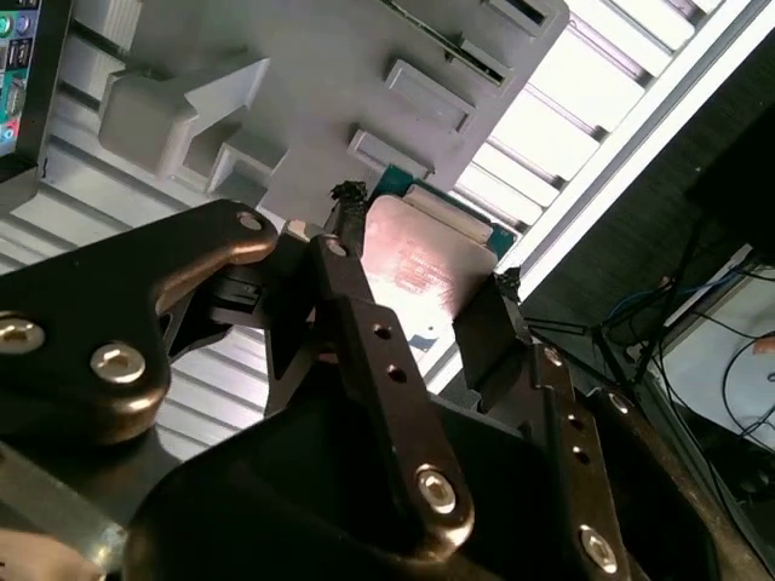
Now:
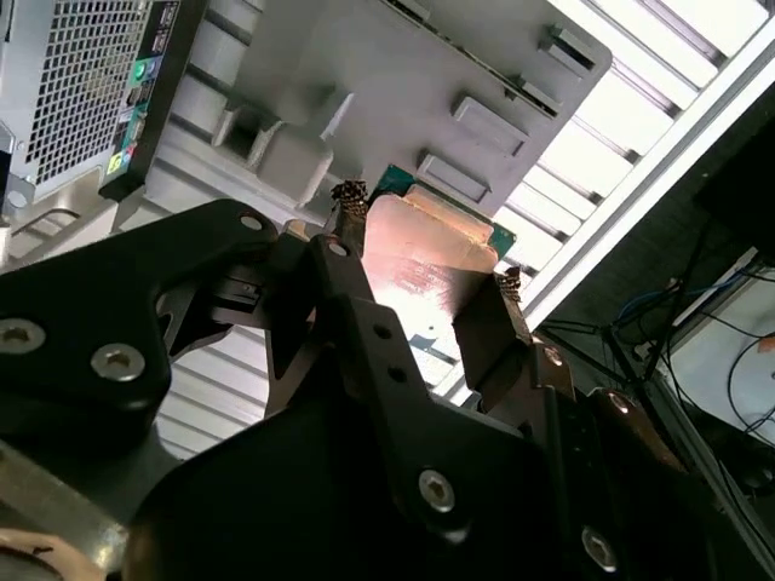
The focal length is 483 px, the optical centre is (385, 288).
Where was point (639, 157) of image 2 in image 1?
[607, 134]
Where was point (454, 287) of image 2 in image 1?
moved
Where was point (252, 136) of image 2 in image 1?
hidden
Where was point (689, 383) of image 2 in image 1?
[681, 384]
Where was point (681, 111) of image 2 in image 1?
[653, 79]
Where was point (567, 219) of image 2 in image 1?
[526, 206]
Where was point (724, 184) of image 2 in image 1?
[718, 179]
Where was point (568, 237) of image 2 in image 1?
[528, 227]
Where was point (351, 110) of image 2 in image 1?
[269, 79]
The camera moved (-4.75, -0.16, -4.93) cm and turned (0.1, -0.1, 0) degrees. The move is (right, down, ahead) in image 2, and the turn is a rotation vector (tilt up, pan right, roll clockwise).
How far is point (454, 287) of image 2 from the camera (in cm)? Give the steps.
Match in image 1: it moved, so can't triangulate
Depth by eye ≈ 15.0 cm
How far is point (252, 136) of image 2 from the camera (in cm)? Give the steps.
Match in image 1: hidden, so can't triangulate
Depth by eye ≈ 35.5 cm
